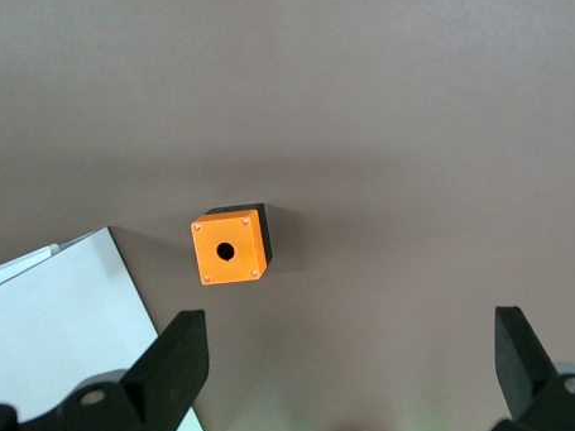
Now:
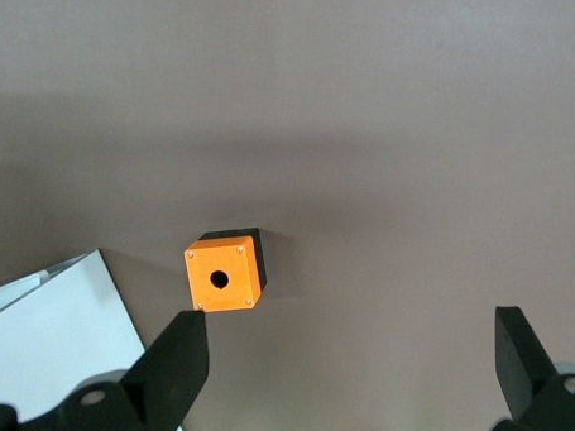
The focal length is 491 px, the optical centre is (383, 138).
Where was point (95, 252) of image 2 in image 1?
[103, 229]
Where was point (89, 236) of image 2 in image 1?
[96, 213]
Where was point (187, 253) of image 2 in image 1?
[194, 226]
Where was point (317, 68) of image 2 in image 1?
[320, 44]
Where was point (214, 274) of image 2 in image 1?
[220, 246]
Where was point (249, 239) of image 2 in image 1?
[254, 212]
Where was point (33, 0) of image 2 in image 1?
out of view
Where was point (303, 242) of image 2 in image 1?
[308, 216]
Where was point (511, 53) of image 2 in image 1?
[510, 26]
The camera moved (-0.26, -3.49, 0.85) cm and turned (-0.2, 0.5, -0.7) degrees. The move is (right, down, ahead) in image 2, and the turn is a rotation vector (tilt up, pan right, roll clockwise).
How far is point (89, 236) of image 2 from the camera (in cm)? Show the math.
Match in image 1: (96, 213)
Lens distortion: small
Without the rotation = (96, 213) rotated by (0.2, -0.5, 0.7) degrees = (89, 208)
Disparity in y = 208 - 236 = -28 px
Pixels from centre = 208 - 138 = 70 px
Depth = (focal length · move down - pixels from centre · move ahead) / disparity = (491 · (-3.49) - 70 · 0.85) / (-28) = (-1713.59 - 59.5) / (-28) = -1773.09 / (-28) = 63.3 cm
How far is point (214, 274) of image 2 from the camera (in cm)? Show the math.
Match in image 1: (220, 246)
Lens distortion: small
Without the rotation = (220, 246) rotated by (0.2, -0.5, 0.7) degrees = (214, 242)
Disparity in y = 242 - 274 = -32 px
Pixels from centre = 242 - 138 = 104 px
Depth = (focal length · move down - pixels from centre · move ahead) / disparity = (491 · (-3.49) - 104 · 0.85) / (-32) = (-1713.59 - 88.4) / (-32) = -1801.99 / (-32) = 56.3 cm
